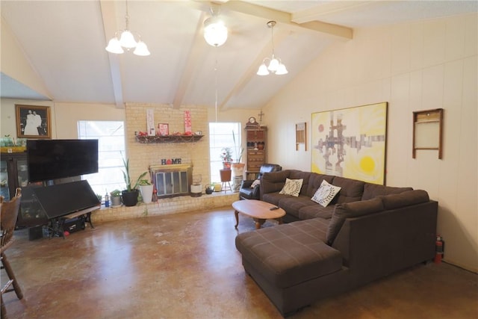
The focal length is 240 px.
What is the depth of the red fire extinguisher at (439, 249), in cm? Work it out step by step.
Edge pixels: (440, 237), (438, 263)
Actual span ≈ 30.9 cm
Apparent span = √((440 - 438)² + (263 - 237)²) = 26 px
Depth = focal length · actual span / apparent span = 240 · 30.9 / 26 = 285.2 cm
